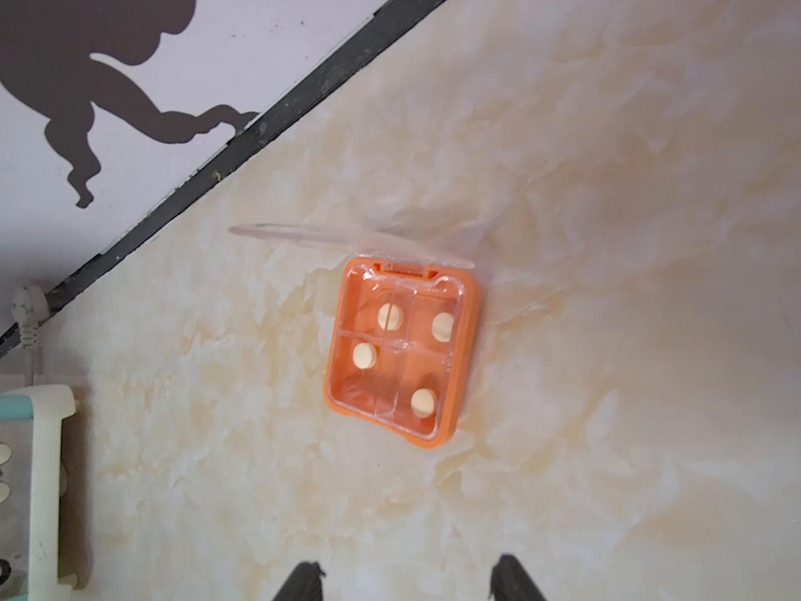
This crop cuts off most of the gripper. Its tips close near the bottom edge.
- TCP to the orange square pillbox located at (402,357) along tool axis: 4 in
